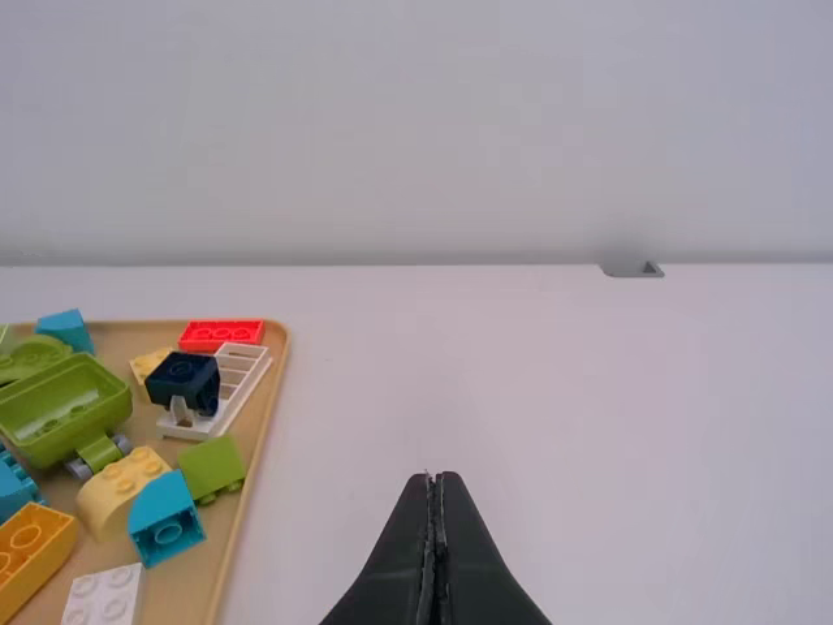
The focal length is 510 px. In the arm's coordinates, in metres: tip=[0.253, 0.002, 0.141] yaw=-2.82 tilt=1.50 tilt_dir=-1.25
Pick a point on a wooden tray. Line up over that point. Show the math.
Wooden tray: at (184, 589)
Where the gripper would land: below the picture
Gap right in the picture ≈ -0.125 m
Gap up in the picture ≈ 0.088 m
Picture right, in the arm's axes = (cos(yaw), sin(yaw)) = (cos(-2.82), sin(-2.82)) = (-0.949, -0.316)
Picture up, in the arm's axes = (-sin(yaw), cos(yaw)) = (0.316, -0.949)
Move = gap right · picture right + gap up · picture up = -0.125 · (-0.949, -0.316) + 0.088 · (0.316, -0.949) = (0.146, -0.044) m
Goal = tip + move = (0.253, 0.002) + (0.146, -0.044) = (0.399, -0.042) m
Length of the move = √(0.146² + (-0.044)²) = 0.152 m
Lined up to begin with (within 0.02 m)? 0.152 ≥ 0.02, so no
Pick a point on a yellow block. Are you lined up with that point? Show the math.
Yellow block: at (39, 537)
Where the gripper would land: below the picture
Gap right in the picture ≈ -0.198 m
Gap up in the picture ≈ 0.101 m
Picture right, in the arm's axes = (cos(yaw), sin(yaw)) = (cos(-2.82), sin(-2.82)) = (-0.949, -0.316)
Picture up, in the arm's axes = (-sin(yaw), cos(yaw)) = (0.316, -0.949)
Move = gap right · picture right + gap up · picture up = -0.198 · (-0.949, -0.316) + 0.101 · (0.316, -0.949) = (0.220, -0.033) m
Goal = tip + move = (0.253, 0.002) + (0.220, -0.033) = (0.473, -0.031) m
Length of the move = √(0.220² + (-0.033)²) = 0.222 m
Lined up (within 0.02 m)? 0.222 ≥ 0.02, so no
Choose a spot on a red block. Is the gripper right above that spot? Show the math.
Red block: at (206, 335)
Where the gripper would land: below the picture
Gap right in the picture ≈ -0.189 m
Gap up in the picture ≈ 0.301 m
Picture right, in the arm's axes = (cos(yaw), sin(yaw)) = (cos(-2.82), sin(-2.82)) = (-0.949, -0.316)
Picture up, in the arm's axes = (-sin(yaw), cos(yaw)) = (0.316, -0.949)
Move = gap right · picture right + gap up · picture up = -0.189 · (-0.949, -0.316) + 0.301 · (0.316, -0.949) = (0.274, -0.226) m
Goal = tip + move = (0.253, 0.002) + (0.274, -0.226) = (0.527, -0.224) m
Length of the move = √(0.274² + (-0.226)²) = 0.355 m
Lined up (within 0.02 m)? 0.355 ≥ 0.02, so no
